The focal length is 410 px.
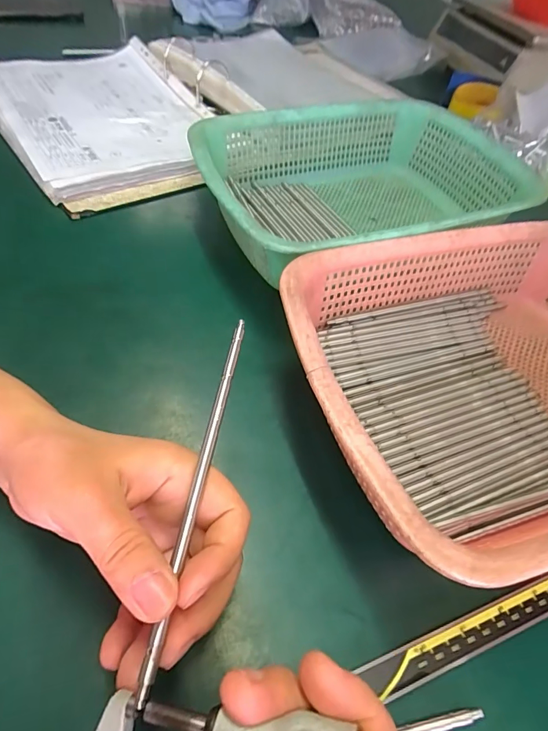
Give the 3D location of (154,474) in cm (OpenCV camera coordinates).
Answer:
(-5.2, 4.7, 18.1)

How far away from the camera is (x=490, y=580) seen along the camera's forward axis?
16.9 centimetres

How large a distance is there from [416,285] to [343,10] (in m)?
0.777

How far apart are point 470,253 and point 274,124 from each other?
243 millimetres

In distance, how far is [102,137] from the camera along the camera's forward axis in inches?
17.84

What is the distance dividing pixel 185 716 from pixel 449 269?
32.8 centimetres

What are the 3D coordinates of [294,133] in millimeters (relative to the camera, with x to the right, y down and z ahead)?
(22, -247, 432)

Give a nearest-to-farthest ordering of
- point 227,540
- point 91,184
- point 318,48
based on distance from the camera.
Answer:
point 227,540
point 91,184
point 318,48

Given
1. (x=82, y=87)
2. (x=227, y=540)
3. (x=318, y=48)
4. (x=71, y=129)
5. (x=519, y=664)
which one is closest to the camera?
(x=227, y=540)

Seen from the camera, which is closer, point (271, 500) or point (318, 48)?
point (271, 500)

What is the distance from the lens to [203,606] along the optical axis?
0.166m

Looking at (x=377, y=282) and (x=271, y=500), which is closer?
(x=271, y=500)

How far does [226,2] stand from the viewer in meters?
0.800

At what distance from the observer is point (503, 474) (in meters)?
0.259

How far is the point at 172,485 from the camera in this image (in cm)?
18.2

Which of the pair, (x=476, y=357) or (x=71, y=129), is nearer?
(x=476, y=357)

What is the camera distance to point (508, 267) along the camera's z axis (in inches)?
14.09

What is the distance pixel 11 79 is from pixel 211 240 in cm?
35.1

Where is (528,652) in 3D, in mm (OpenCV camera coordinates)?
(132, 148, 216)

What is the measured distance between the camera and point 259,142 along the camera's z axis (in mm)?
426

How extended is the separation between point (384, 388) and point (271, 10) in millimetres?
933

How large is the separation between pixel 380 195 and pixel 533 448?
330 millimetres

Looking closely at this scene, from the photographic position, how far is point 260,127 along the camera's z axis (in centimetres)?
41.7
